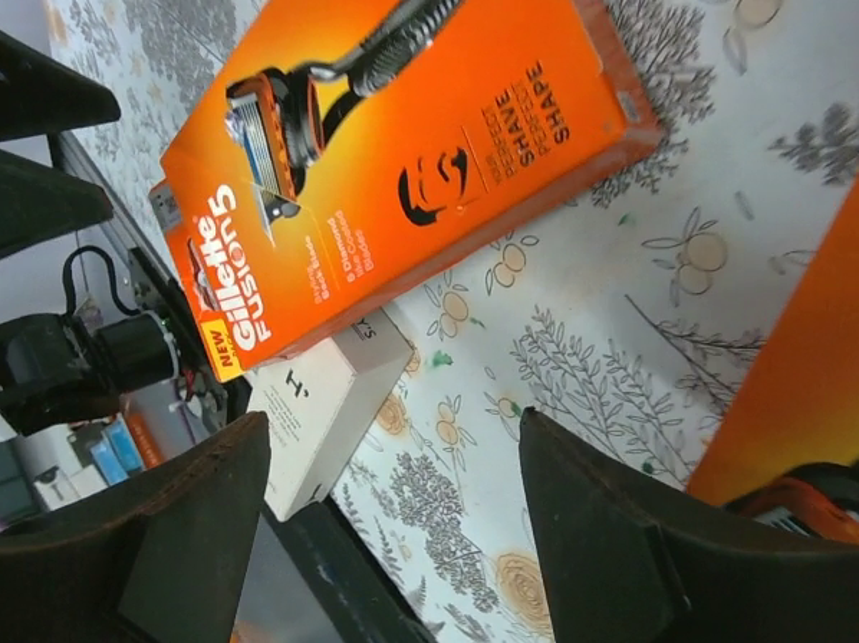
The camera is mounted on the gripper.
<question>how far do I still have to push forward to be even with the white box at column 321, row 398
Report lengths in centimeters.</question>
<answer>6.5cm</answer>
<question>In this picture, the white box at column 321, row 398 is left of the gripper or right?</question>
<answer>left</answer>
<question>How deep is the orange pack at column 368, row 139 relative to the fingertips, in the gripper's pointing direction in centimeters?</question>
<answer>7.1cm</answer>
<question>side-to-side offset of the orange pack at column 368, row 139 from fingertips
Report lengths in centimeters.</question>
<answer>0.8cm left</answer>
